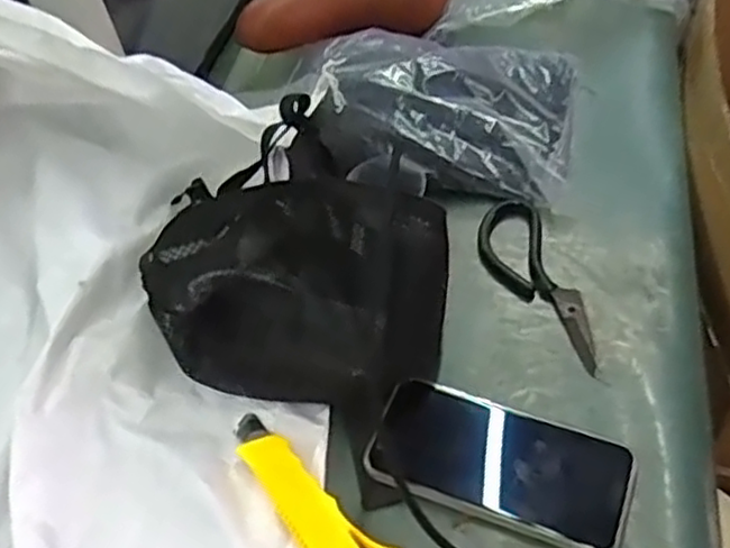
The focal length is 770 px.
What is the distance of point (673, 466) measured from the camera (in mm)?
485

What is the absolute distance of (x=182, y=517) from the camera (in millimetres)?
493

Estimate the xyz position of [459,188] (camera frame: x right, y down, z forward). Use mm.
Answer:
(82, -74, 660)

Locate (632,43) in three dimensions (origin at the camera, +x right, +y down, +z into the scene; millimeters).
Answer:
(270, -233, 774)

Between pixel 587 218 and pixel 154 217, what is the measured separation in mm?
358

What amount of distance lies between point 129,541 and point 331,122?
37.8cm

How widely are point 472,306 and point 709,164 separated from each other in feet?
0.766

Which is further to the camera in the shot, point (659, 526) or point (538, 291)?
point (538, 291)

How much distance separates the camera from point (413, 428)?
51.9 cm

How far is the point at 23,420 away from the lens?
50.7cm

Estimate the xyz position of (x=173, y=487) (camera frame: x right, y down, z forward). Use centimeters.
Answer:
(-12.6, 14.0, 50.4)

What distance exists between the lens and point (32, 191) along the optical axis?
64.3 centimetres

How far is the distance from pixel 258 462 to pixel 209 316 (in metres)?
0.103

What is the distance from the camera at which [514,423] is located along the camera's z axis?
507mm

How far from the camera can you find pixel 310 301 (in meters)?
0.537

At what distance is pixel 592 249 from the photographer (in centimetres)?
61.2

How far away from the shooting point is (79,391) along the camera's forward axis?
0.531 meters

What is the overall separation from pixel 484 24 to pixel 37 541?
0.630m

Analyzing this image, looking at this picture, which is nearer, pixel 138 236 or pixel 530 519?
pixel 530 519

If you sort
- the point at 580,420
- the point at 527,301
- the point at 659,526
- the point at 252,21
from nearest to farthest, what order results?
the point at 659,526 → the point at 580,420 → the point at 527,301 → the point at 252,21

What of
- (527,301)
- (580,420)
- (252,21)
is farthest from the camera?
(252,21)

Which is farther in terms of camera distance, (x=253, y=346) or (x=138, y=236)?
(x=138, y=236)

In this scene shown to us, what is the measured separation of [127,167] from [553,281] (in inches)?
14.41
